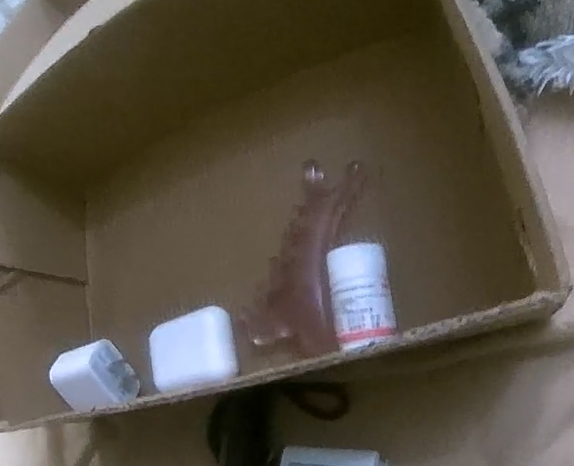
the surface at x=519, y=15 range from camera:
0.239 m
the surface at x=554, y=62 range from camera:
0.223 m
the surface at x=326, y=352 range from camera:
0.215 m
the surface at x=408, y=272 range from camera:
0.214 m
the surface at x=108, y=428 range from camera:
0.266 m
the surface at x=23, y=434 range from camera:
0.320 m
